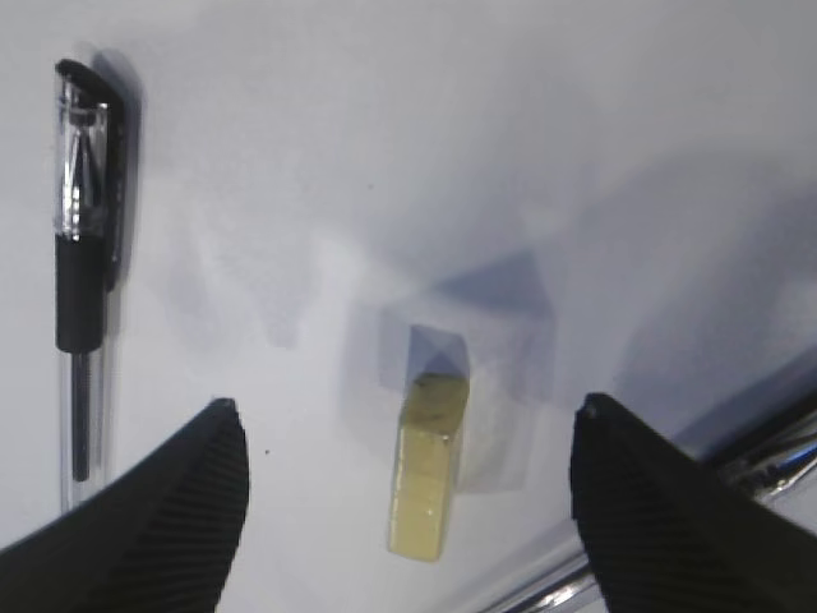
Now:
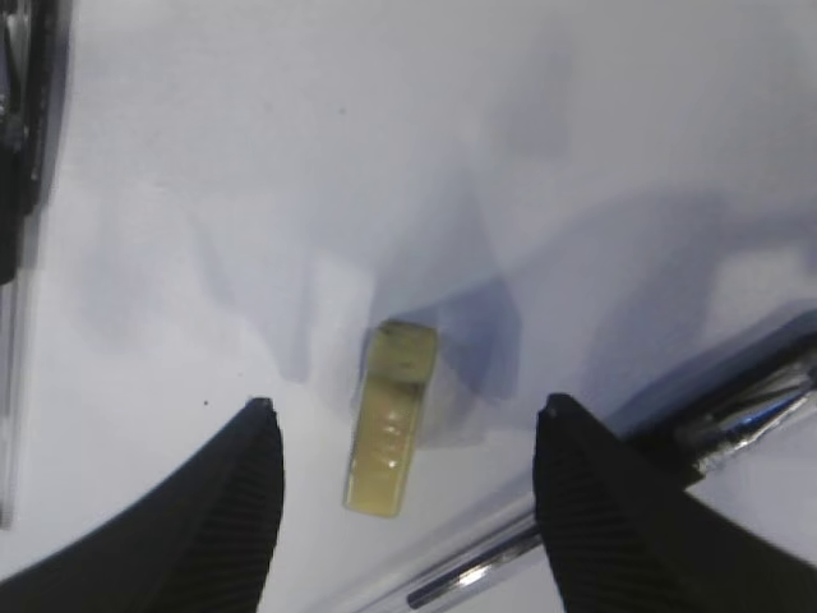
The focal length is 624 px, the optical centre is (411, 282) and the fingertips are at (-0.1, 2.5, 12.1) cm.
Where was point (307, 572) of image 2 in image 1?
out of view
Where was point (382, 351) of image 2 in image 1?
[416, 404]
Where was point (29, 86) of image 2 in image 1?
[108, 183]
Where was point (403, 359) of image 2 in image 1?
[435, 410]
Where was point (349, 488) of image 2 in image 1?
[391, 534]
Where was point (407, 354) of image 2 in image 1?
[439, 405]
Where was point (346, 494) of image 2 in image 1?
[389, 540]
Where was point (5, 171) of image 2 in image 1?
[92, 255]
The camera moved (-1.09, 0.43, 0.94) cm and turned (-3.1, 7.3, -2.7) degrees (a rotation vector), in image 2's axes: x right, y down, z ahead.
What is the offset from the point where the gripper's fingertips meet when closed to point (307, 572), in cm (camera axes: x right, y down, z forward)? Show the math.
In image 1: out of view, so can't triangulate
Depth by eye ≈ 16.4 cm
Right of the camera = (x - centre x) · depth / focal length = (307 - 411) · 16.4 / 624 = -2.7 cm
Down from the camera = (y - centre y) · depth / focal length = (572 - 282) · 16.4 / 624 = 7.6 cm
Offset = (right, down, depth) - fingertips = (-2.7, 7.6, 16.4) - (-0.1, 2.5, 12.1) = (-2.6, 5.1, 4.3) cm
Would closing now pinch that exact spot? no
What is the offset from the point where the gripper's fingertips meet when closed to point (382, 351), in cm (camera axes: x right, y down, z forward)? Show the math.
In image 1: (416, 404)
Lens distortion: small
With the camera's turn undone = (416, 404) rotated by (3.1, -7.3, 2.7) degrees = (331, 368)
Parallax in x = 331 - 382 = -51 px
Pixels from centre = 331 - 411 = -80 px
Depth = (focal length · move right - pixels from centre · move ahead) / parallax = (624 · (-1.09) - (-80) · 0.94) / (-51) = (-680.16 - (-75.2)) / (-51) = -604.96 / (-51) = 11.9 cm
Right of the camera = (x - centre x) · depth / focal length = (382 - 411) · 11.9 / 624 = -0.6 cm
Down from the camera = (y - centre y) · depth / focal length = (351 - 282) · 11.9 / 624 = 1.3 cm
Offset = (right, down, depth) - fingertips = (-0.6, 1.3, 11.9) - (-0.1, 2.5, 12.1) = (-0.5, -1.2, -0.2) cm
Would closing now pinch that exact spot? maybe
